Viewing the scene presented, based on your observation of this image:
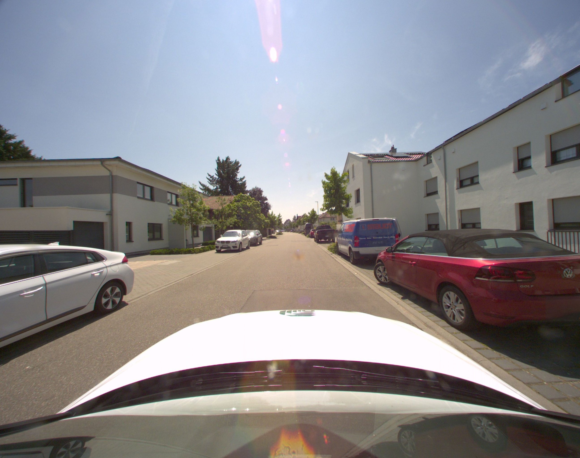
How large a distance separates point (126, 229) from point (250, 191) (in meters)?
39.7

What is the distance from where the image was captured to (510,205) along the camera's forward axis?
37.6ft

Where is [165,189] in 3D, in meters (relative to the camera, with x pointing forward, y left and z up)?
(20.26, 12.00, 3.55)

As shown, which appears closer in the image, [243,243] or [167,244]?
[243,243]

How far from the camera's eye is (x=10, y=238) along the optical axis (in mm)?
9185

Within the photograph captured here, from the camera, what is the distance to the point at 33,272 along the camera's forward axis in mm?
3242

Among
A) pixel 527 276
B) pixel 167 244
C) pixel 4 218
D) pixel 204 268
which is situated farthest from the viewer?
pixel 167 244

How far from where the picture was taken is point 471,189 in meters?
13.9

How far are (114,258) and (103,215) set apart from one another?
12.7m

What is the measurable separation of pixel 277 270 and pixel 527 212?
521 inches

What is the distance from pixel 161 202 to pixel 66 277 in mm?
18182

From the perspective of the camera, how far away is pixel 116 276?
4.56 metres

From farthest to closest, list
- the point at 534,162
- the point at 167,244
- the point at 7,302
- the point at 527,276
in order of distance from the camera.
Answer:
the point at 167,244, the point at 534,162, the point at 7,302, the point at 527,276

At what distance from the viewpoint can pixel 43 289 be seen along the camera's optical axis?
128 inches

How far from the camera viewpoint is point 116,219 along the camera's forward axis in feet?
47.7

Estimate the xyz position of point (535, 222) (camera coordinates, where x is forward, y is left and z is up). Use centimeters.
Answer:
(1029, -1145, 25)

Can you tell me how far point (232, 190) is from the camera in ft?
189

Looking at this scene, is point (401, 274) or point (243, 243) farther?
point (243, 243)

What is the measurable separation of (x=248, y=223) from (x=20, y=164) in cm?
2322

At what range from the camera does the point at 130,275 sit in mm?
4987

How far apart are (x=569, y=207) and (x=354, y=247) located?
30.9 feet

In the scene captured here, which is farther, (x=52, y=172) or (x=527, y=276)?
(x=52, y=172)

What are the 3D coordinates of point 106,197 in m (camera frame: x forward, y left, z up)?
(14.53, 12.53, 1.98)
